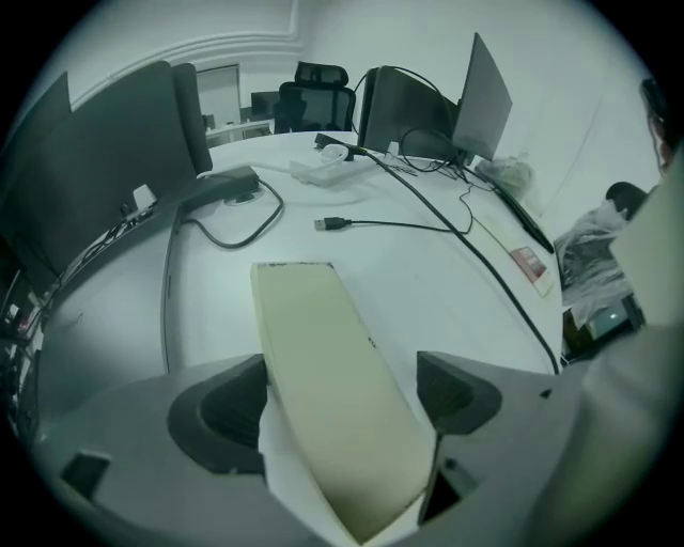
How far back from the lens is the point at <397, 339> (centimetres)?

The camera depth at the point at <397, 339> is 11.8 cm.

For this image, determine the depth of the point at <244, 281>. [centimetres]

Along the camera's viewing axis, the point at <244, 281> is 13.2 cm out.

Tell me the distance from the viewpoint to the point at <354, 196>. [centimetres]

Seen from the camera, the point at <354, 196> lies at a depth of 25.0 cm.

